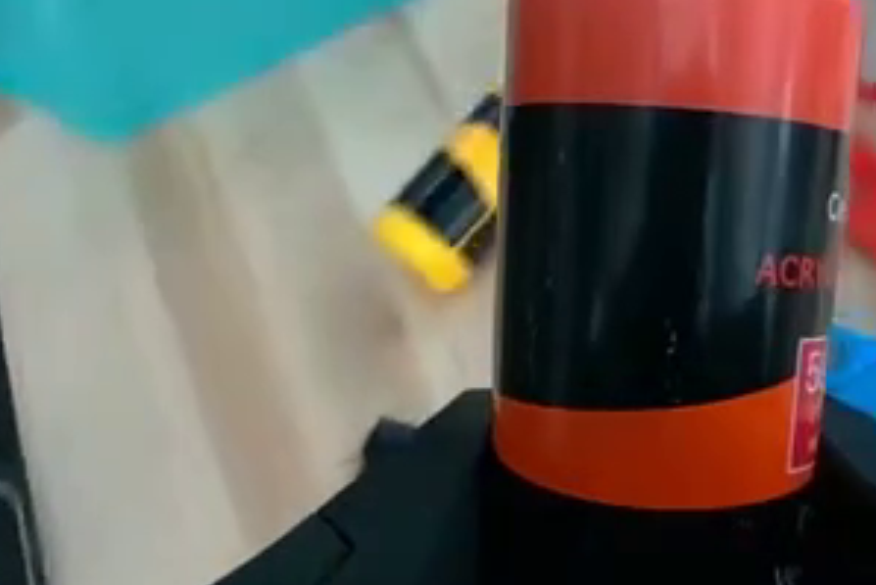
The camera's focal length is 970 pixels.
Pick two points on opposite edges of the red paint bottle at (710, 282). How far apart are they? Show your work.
True size ≈ 2.9 cm
Edge pixels: (501, 270), (830, 289)
Apparent size = √((830 − 501)² + (289 − 270)²) = 330 px
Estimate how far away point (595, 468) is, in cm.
8.1
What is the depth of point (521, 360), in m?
0.09
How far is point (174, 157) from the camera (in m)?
0.37
